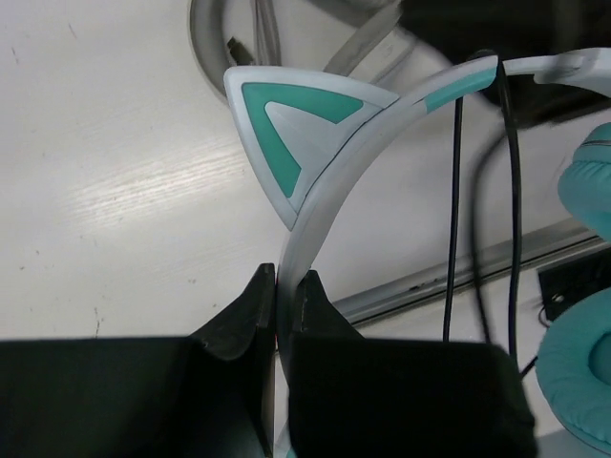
[request] Please determine whether the white headband at (x=334, y=181) is closer to the camera than the spot at (x=357, y=213).
[reply] yes
[request] Looking at this photo, is the spot at (x=549, y=422) farther from the camera than the teal cat ear at (x=286, y=124)?
[reply] yes
[request] is the spot at (x=586, y=259) further away than 200 millimetres from cam
[reply] yes
[request] Where along the depth axis is the spot at (x=158, y=65), counting from the camera in millimeters? Digits only.
[reply] 402
